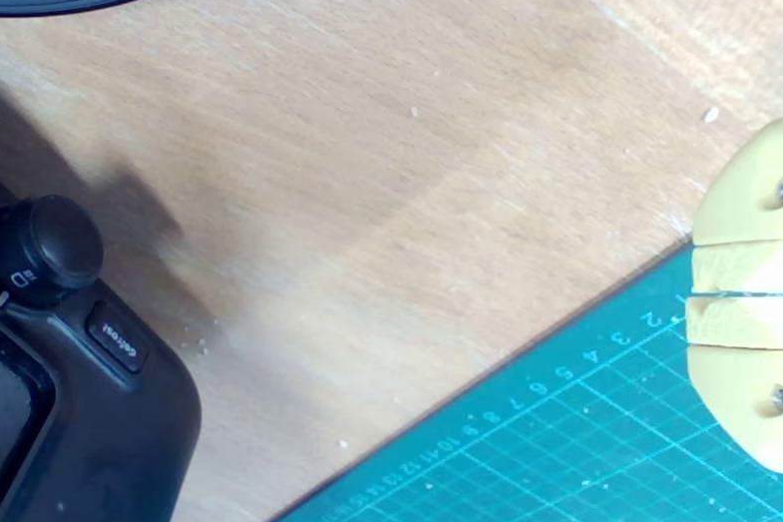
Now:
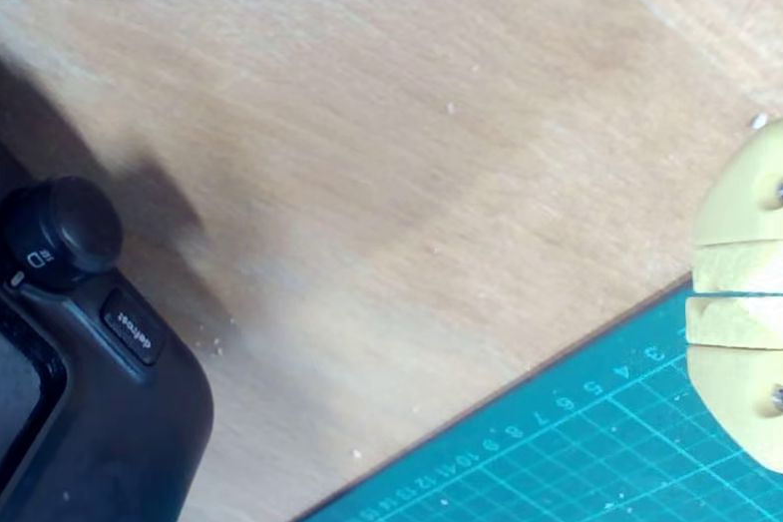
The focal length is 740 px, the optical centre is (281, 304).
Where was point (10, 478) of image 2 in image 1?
[6, 492]
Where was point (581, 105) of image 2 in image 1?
[539, 105]
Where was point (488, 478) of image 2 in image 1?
[469, 461]
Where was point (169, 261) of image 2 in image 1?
[150, 268]
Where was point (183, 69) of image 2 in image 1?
[153, 83]
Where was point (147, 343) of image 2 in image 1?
[132, 352]
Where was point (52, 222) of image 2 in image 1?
[33, 242]
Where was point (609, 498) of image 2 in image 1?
[586, 476]
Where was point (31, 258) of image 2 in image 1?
[15, 277]
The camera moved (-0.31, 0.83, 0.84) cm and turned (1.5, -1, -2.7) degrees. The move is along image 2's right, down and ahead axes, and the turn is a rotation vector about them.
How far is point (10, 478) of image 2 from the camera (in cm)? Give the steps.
Match in image 1: (6, 492)
Lens distortion: small
Corrected for the turn = (6, 492) rotated by (-1.5, 1, 2.7) degrees = (10, 499)
Shift in y = 499 − 478 = 21 px
Pixels from centre = 499 − 304 = 195 px
Depth = (focal length × move down − pixels from centre × move ahead) / shift = (740 × 0.83 − 195 × 0.84) / 21 = (614.2 − 163.8) / 21 = 450.4 / 21 = 21.4 cm
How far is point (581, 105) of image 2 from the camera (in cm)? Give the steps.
Match in image 1: (539, 105)
Lens distortion: small
Corrected for the turn = (539, 105) rotated by (-1.5, 1, 2.7) degrees = (561, 137)
Shift in y = 137 − 105 = 32 px
Pixels from centre = 137 − 304 = -167 px
Depth = (focal length × move down − pixels from centre × move ahead) / shift = (740 × 0.83 − (-167) × 0.84) / 32 = (614.2 − (-140.28)) / 32 = 754.48 / 32 = 23.6 cm
